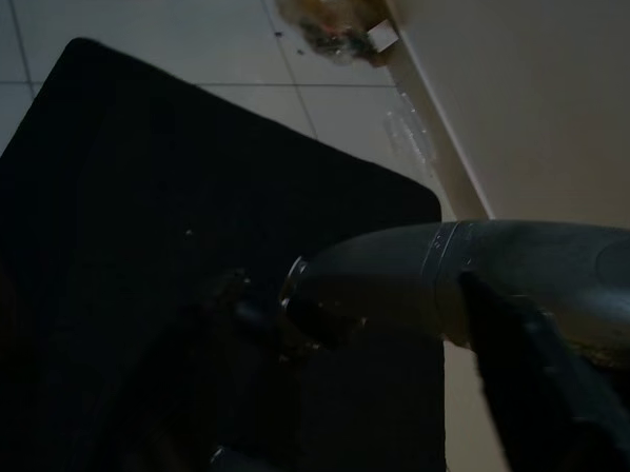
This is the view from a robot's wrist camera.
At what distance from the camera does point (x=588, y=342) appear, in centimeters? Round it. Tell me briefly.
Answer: Judging by eye, point (x=588, y=342) is 17 centimetres from the camera.
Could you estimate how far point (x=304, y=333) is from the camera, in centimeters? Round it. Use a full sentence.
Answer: Relative to the camera, point (x=304, y=333) sits at a depth of 47 centimetres.
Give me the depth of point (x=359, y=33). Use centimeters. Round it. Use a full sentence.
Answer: Relative to the camera, point (x=359, y=33) sits at a depth of 113 centimetres.
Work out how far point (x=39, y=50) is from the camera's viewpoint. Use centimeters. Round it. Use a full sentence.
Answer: The distance between the camera and point (x=39, y=50) comes out to 74 centimetres.
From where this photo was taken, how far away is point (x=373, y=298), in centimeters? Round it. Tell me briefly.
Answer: Along the camera's viewing axis, point (x=373, y=298) is 31 centimetres out.
